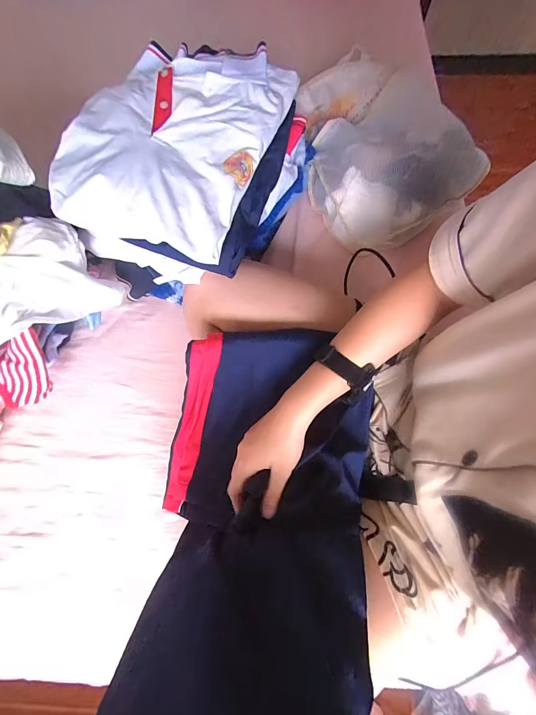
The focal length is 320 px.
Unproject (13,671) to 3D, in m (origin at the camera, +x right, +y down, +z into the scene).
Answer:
(-0.340, 0.420, 0.430)

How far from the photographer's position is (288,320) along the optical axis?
1.478ft

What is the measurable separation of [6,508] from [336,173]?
2.521ft

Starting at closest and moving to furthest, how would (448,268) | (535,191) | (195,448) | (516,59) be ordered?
(535,191)
(448,268)
(195,448)
(516,59)

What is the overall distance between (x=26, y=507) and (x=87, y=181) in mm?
489

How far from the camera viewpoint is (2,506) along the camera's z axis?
50.1cm

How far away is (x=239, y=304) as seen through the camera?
44.8cm

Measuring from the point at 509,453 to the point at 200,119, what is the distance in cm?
53.2

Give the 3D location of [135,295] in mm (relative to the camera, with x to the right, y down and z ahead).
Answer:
(-232, -109, 561)

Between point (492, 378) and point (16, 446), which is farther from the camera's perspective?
point (16, 446)

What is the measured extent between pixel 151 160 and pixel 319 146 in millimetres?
332

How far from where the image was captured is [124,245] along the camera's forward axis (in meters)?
0.468

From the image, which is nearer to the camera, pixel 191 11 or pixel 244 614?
pixel 244 614

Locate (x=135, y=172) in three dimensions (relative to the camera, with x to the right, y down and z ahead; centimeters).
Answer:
(-16.9, -23.6, 41.0)

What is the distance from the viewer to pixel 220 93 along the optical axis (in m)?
0.464

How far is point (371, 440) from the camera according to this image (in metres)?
0.430

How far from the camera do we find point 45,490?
51.0cm

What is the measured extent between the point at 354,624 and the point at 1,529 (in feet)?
1.714

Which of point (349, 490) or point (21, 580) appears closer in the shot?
point (349, 490)

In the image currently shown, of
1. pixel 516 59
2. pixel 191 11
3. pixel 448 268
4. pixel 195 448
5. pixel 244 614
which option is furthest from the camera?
pixel 516 59

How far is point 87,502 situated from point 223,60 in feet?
2.296

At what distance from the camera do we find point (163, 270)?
488mm

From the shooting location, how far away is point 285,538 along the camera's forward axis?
0.364m
